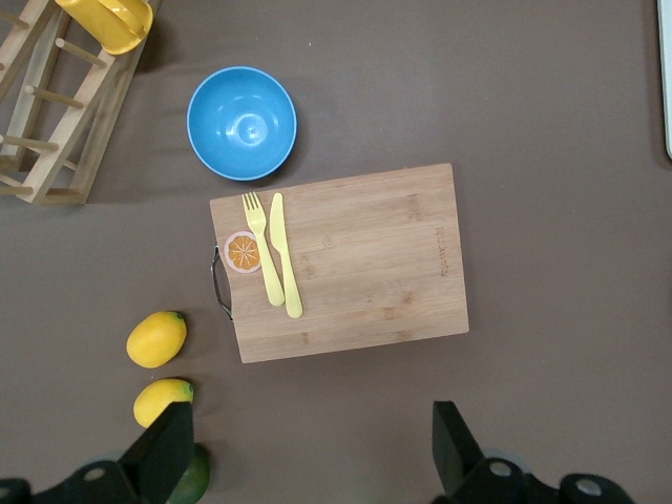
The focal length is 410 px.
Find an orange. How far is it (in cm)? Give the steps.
Position in the image: (242, 252)
Opposite edges: (236, 233), (246, 272)
Apparent size = √((246 − 236)² + (272 − 233)²) = 40 px
Real size ≈ 5.4 cm
Distance from the camera = focal length × real size ÷ apparent size = 410 × 5.4 ÷ 40 = 55.4 cm
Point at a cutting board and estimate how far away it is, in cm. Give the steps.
Position in the image: (374, 238)
Opposite edges: (228, 280), (460, 247)
Apparent size = √((460 − 228)² + (280 − 247)²) = 234 px
Real size ≈ 32.0 cm
Distance from the camera = focal length × real size ÷ apparent size = 410 × 32.0 ÷ 234 = 56.1 cm
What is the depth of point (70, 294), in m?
0.58
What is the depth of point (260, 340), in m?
0.57
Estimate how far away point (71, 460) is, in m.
0.62
